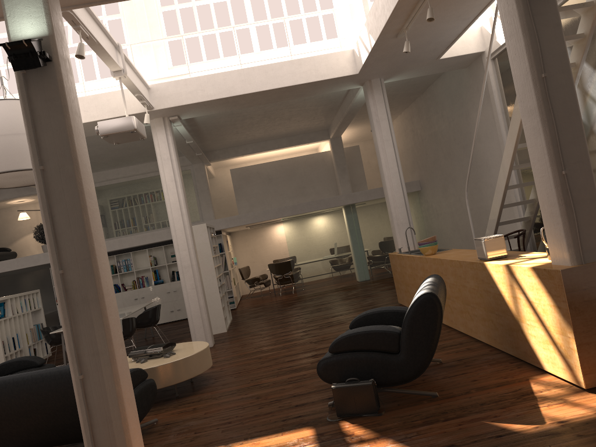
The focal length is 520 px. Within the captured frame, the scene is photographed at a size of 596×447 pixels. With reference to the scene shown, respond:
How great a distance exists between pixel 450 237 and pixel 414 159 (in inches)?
125

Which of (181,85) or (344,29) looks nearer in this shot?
(181,85)

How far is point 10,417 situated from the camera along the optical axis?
17.3 feet

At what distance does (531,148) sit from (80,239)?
176 inches

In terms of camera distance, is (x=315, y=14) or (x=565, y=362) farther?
(x=315, y=14)

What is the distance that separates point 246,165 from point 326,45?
10.3 meters

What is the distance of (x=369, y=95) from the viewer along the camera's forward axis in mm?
11348

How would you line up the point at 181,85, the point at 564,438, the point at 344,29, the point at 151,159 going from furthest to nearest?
the point at 151,159
the point at 344,29
the point at 181,85
the point at 564,438

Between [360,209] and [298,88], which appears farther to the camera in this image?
[360,209]

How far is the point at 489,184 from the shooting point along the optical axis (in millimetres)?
11941

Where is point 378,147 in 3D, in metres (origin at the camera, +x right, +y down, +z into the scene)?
(1.77, -1.67, 11.35)

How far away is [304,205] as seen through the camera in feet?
54.6

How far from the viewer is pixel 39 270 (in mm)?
20768

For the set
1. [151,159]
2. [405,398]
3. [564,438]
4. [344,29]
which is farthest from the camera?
[151,159]

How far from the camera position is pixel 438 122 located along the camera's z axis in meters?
14.3

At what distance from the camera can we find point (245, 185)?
59.1 ft

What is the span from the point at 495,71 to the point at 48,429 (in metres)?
10.1

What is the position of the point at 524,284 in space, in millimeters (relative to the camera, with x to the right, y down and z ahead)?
(2466, 668, 5614)

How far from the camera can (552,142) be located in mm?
4943

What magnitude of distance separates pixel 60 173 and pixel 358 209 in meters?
13.2

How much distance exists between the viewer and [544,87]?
496 centimetres

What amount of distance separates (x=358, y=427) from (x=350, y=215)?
12.3 m

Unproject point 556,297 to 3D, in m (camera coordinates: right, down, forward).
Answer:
(2.52, 0.72, 5.03)
